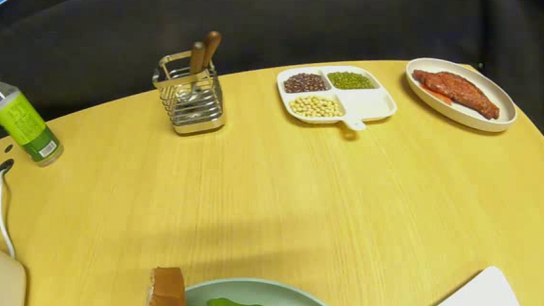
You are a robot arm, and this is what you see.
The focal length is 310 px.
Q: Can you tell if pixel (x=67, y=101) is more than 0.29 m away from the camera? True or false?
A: True.
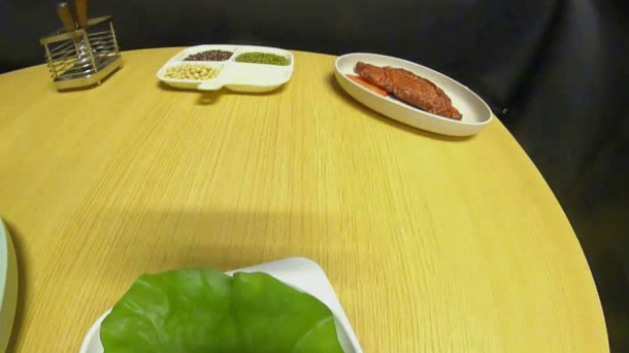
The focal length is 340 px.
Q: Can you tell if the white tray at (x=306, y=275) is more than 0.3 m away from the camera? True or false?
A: False.
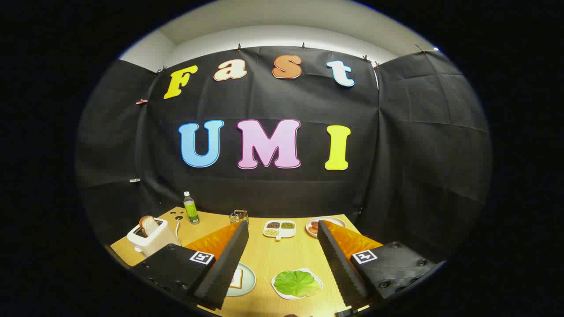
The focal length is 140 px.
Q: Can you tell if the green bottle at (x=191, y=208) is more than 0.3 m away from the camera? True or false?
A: True.
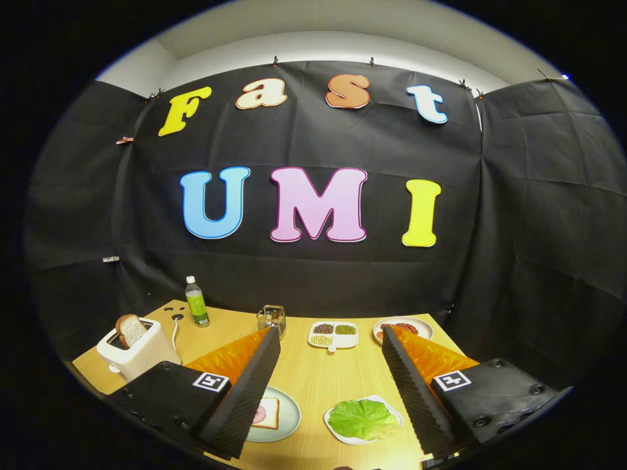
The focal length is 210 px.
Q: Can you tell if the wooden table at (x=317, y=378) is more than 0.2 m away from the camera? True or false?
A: True.
